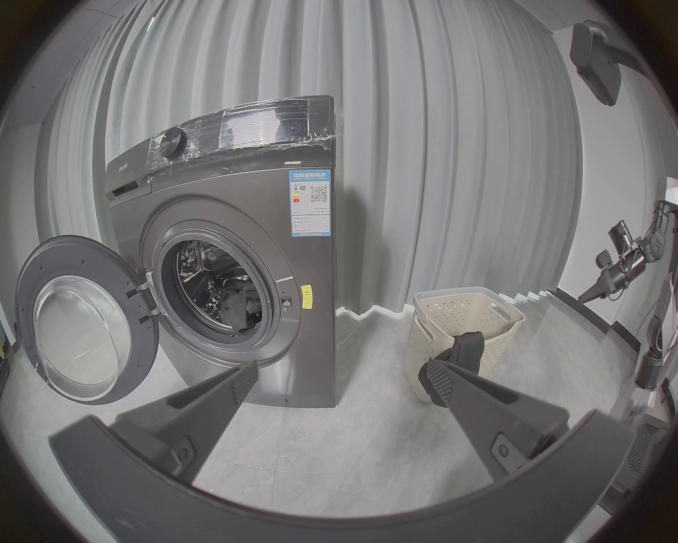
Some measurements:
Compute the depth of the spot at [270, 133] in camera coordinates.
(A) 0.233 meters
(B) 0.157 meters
A
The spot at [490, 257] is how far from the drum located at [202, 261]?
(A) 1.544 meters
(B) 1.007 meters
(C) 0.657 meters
A
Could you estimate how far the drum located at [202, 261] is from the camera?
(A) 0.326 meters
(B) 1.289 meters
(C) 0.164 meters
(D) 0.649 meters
D
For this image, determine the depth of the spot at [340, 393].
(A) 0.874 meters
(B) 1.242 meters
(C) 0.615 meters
C
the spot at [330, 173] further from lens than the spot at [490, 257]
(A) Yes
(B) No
B
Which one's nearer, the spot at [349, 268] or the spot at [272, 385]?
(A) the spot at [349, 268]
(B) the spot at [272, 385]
B
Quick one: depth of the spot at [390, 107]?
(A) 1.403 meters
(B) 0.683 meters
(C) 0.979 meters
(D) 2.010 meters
B
